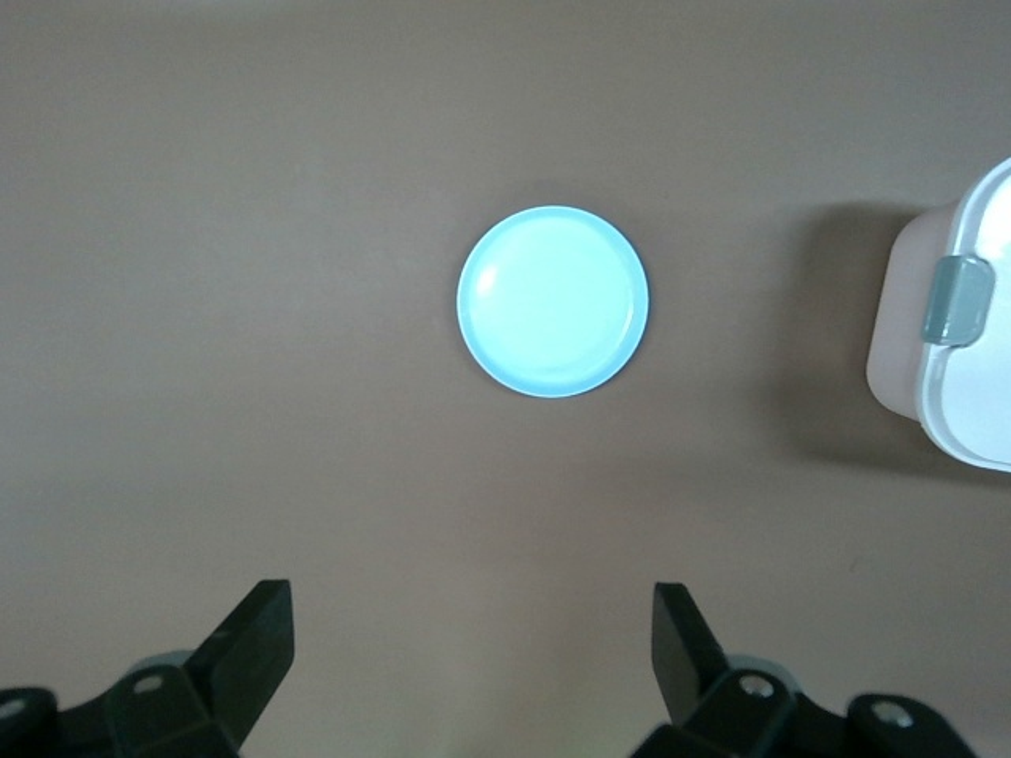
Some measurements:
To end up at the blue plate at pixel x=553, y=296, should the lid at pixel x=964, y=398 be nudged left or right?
Left.
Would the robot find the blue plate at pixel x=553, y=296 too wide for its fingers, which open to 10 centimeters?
Yes.
